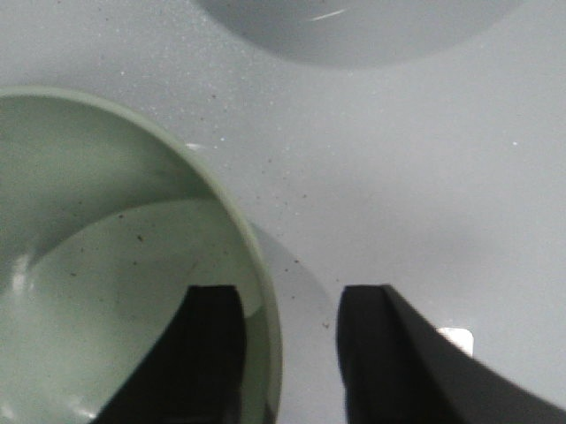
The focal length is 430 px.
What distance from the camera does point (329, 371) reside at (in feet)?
0.535

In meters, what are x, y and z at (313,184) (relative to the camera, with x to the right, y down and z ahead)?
(0.013, -0.007, 0.164)

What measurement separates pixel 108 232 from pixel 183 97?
0.197 feet

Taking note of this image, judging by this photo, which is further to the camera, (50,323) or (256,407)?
(50,323)

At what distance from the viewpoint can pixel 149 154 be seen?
0.516 ft

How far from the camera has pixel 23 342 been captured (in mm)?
173

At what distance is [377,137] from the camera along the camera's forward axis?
16.2 centimetres

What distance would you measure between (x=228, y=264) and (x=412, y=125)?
0.281ft

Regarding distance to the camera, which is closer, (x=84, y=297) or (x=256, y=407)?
(x=256, y=407)

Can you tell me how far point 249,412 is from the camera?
14.2 centimetres

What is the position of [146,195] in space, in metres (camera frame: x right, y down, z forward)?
(-0.051, -0.002, 0.166)

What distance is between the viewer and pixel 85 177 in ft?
0.520

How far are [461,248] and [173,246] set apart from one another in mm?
107

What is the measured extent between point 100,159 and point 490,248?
0.468ft

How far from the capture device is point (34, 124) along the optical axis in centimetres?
14.1

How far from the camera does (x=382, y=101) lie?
0.162 metres

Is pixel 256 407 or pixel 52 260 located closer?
pixel 256 407

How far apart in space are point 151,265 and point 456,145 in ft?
0.403

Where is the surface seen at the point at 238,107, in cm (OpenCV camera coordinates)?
(-1.6, -3.6, 16.7)

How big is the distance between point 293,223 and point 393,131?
0.166 feet

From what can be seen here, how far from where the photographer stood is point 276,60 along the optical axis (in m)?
0.166
